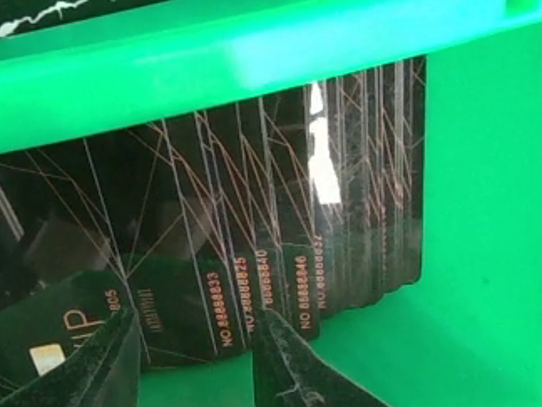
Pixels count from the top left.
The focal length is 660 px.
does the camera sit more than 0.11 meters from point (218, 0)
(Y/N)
Y
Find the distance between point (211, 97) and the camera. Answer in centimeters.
8.9 centimeters
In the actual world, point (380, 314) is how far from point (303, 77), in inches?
4.9 inches
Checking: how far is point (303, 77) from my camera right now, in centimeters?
9.4 centimeters
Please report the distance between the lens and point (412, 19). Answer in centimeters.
9.7 centimeters
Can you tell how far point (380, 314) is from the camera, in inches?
8.0 inches
